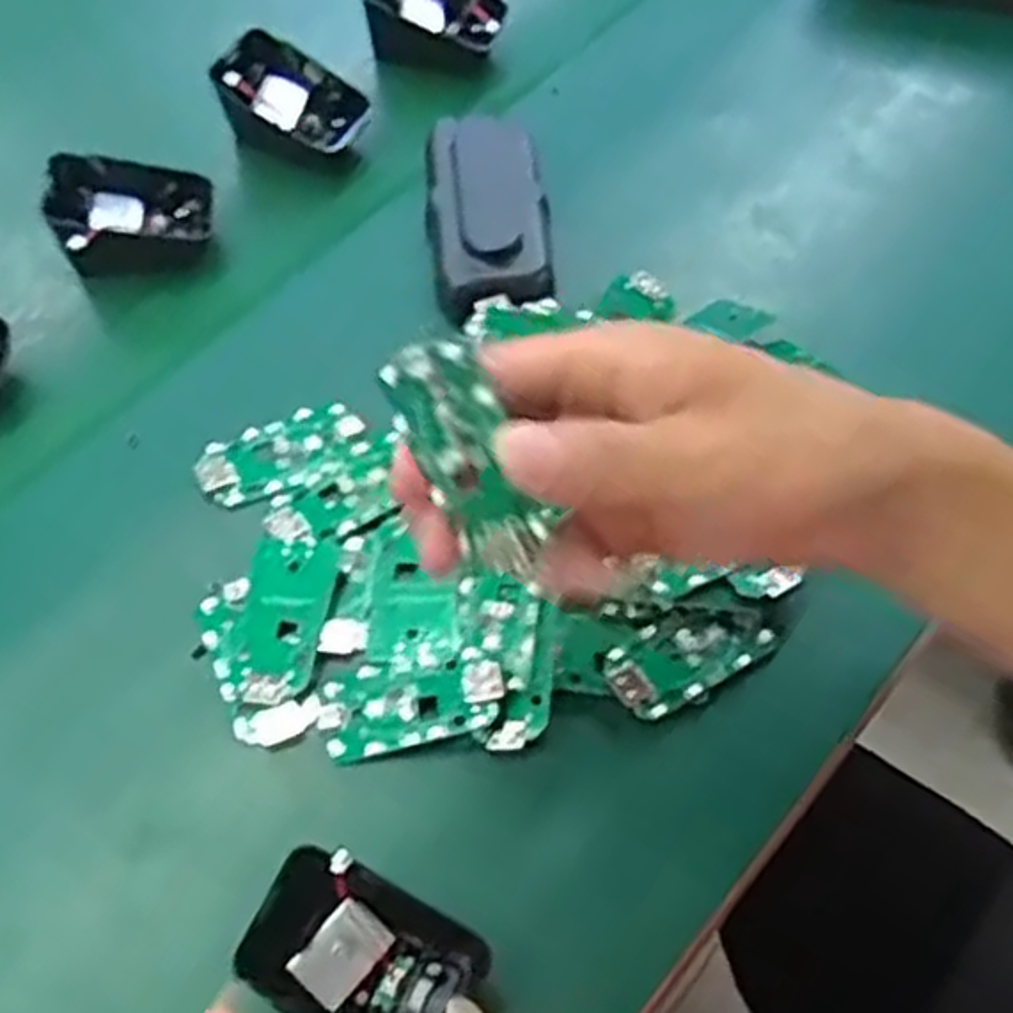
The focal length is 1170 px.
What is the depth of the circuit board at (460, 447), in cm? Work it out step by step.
Edges: (412, 344), (531, 581)
Actual size ≈ 7.0 cm
Size in the image = √((531 - 412)² + (581 - 344)²) = 265 px
Depth = focal length × actual size / size in the image = 1170 × 7.0 / 265 = 30.9 cm
